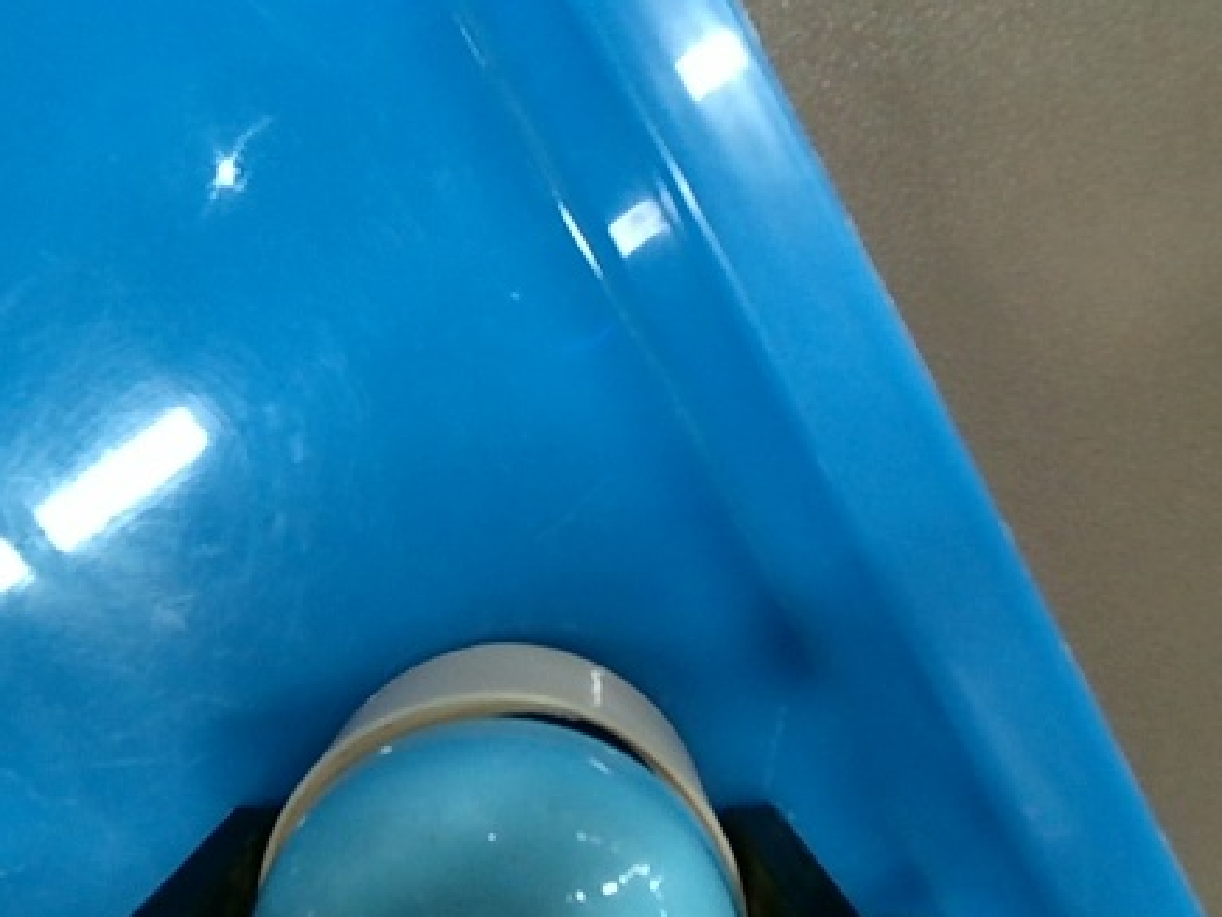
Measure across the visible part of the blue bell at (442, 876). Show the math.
True span ≈ 5.4 cm
Endpoints: (262, 876), (738, 876)
Apparent span = 738 − 262 = 476 px
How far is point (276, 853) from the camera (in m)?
0.13
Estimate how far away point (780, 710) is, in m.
0.14
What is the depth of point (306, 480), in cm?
14.5
